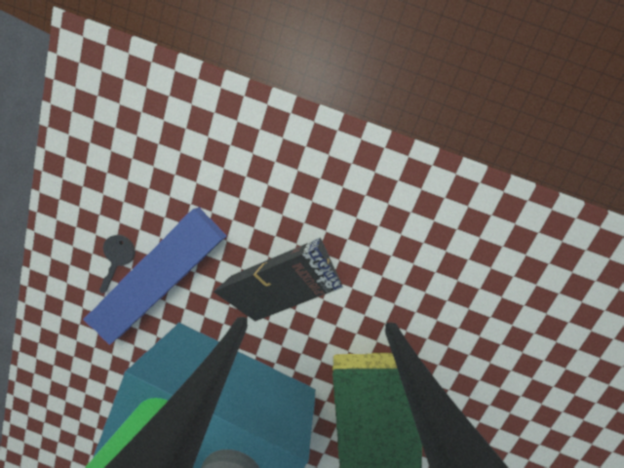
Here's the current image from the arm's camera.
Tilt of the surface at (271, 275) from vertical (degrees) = 53
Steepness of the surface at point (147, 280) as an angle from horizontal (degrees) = 0
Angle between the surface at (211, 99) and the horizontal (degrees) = 0
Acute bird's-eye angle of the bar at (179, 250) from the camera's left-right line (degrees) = 42
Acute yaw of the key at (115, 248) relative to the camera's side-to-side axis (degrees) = 69
